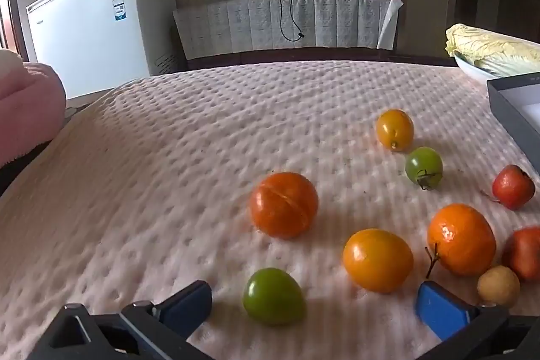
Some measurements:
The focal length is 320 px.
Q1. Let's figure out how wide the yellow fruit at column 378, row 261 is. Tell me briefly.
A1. About 35 mm, judging by the image.

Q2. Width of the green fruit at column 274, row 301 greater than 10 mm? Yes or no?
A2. yes

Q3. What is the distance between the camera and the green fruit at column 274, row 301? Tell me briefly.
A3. Roughly 135 mm from the viewpoint.

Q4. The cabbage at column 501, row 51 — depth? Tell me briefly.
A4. The depth is 369 mm.

